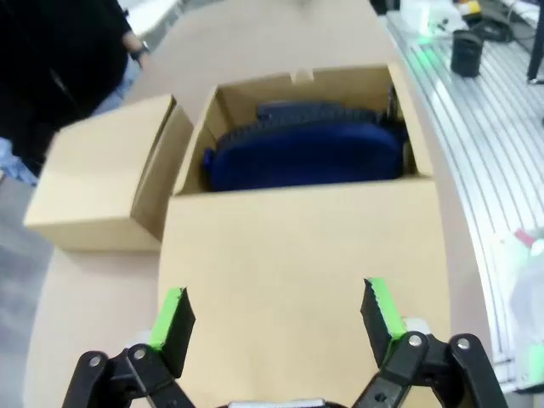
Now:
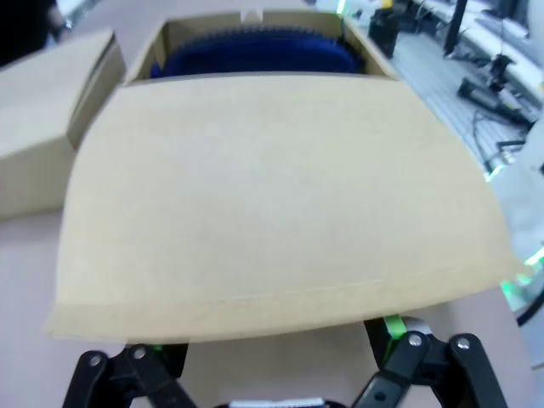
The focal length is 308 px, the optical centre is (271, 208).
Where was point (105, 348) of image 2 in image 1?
hidden
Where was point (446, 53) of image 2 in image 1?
[529, 79]
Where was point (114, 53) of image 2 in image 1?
[176, 116]
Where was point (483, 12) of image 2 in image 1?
out of view
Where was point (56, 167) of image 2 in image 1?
[128, 232]
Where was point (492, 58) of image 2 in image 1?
out of view
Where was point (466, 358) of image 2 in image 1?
on the gripper
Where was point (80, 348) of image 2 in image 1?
hidden
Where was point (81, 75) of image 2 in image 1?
[143, 150]
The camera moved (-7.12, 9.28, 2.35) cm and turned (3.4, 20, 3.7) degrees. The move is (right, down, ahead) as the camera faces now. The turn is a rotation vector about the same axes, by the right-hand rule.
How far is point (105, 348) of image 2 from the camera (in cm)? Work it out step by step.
Match in image 1: hidden, so can't triangulate
Depth ≈ 19.4 cm
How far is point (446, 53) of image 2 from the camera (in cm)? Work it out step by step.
Match in image 1: (529, 79)
Lens distortion: too large to triangulate
Depth ≈ 54.9 cm
